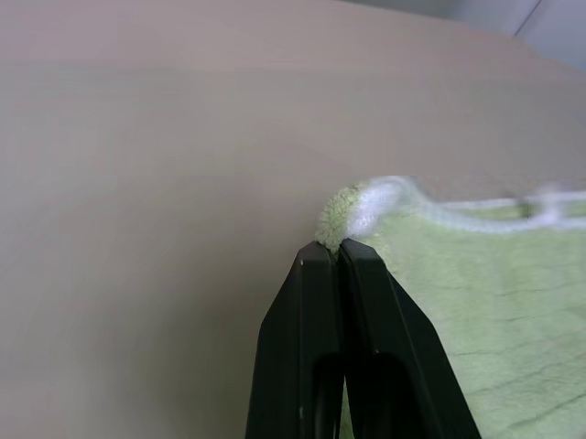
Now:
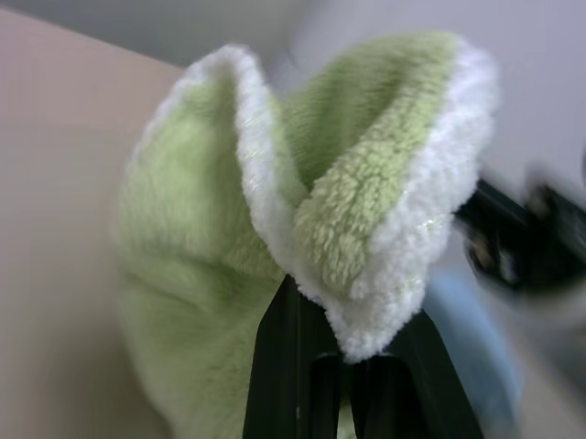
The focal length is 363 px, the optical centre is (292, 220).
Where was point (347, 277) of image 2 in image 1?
moved
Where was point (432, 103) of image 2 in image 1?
moved
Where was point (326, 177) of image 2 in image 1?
moved
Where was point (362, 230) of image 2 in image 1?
moved
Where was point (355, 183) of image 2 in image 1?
moved
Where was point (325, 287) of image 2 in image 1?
moved
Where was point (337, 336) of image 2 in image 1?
moved
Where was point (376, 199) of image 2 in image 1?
moved
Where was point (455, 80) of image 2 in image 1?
moved
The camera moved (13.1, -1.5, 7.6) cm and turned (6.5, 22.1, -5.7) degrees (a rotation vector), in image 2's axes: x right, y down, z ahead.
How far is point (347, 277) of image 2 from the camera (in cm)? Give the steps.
Match in image 1: it moved, so can't triangulate
Depth ≈ 6.1 cm
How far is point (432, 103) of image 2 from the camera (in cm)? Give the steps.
Match in image 1: it moved, so can't triangulate
Depth ≈ 6.1 cm
